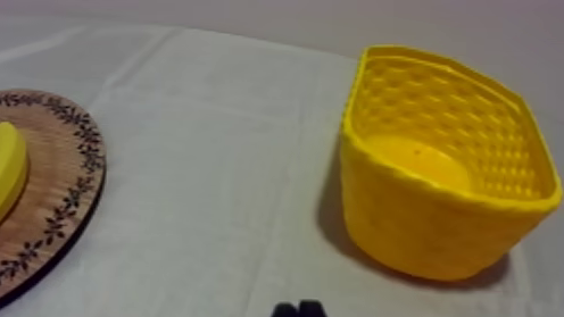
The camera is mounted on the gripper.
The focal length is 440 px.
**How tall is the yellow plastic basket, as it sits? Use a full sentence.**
As it sits, the yellow plastic basket is 10.7 cm tall.

